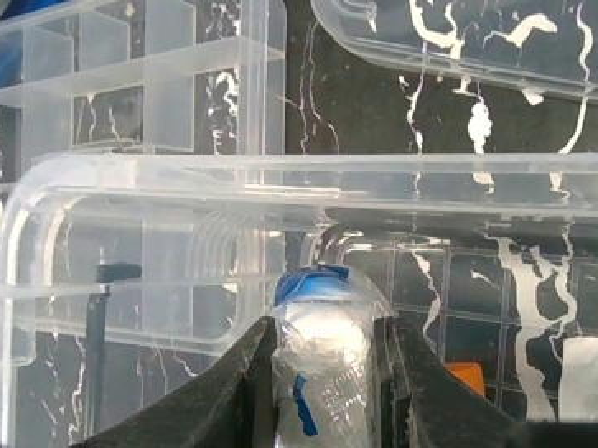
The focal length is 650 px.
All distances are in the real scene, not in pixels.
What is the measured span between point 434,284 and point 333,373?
104mm

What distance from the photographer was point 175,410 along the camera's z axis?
0.291 ft

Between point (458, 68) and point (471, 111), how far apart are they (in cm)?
1.6

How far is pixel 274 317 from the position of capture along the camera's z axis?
0.14 m

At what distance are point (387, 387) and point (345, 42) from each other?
174 mm

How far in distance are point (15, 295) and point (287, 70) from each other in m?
0.15

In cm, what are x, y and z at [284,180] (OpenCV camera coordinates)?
(-0.2, -0.7, 11.1)

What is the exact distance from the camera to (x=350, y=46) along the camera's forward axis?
249mm

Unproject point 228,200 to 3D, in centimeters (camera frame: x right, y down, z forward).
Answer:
(-1.3, -0.4, 12.5)

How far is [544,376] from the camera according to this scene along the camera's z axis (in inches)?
7.82

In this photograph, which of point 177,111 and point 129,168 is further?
point 177,111

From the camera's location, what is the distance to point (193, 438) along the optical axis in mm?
77

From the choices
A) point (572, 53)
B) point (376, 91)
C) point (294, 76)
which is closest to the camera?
point (572, 53)

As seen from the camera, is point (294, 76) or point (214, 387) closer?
point (214, 387)

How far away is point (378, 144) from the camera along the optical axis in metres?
0.24

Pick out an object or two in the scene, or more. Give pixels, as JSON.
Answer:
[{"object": "clear plastic medicine box", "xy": [495, 173]}]

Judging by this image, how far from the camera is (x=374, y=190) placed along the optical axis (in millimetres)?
102

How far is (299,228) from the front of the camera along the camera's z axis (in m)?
0.26
